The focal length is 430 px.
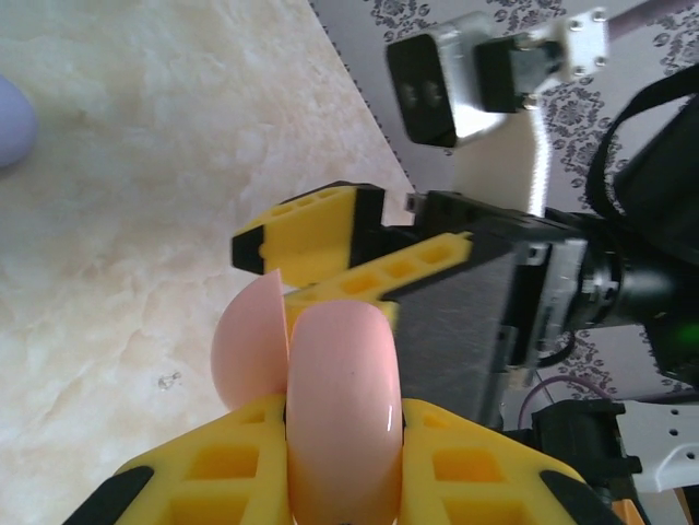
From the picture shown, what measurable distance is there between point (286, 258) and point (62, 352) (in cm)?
11.1

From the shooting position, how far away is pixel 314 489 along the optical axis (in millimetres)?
67

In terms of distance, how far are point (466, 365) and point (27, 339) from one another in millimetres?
185

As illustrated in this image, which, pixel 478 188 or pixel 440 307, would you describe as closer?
pixel 440 307

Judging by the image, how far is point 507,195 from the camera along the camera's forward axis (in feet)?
0.54

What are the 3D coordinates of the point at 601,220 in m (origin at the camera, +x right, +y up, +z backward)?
(0.117, 0.021, -0.192)

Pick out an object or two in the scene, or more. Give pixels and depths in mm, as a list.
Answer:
- round pink charging case [341, 405]: 68 mm

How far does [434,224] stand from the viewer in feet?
0.59

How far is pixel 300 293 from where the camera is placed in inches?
4.63

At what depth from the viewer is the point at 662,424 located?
351 mm

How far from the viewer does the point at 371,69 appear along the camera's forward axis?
2.010ft

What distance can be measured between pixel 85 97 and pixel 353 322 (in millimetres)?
250

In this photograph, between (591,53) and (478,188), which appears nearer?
(591,53)

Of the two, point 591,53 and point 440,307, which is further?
point 591,53

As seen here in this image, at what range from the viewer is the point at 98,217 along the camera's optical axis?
22.9 centimetres

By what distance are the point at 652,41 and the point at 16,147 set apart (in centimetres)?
60.9

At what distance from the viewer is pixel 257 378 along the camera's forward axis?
0.09 m

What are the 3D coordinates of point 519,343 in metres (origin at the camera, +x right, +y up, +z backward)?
(0.056, -0.025, -0.135)
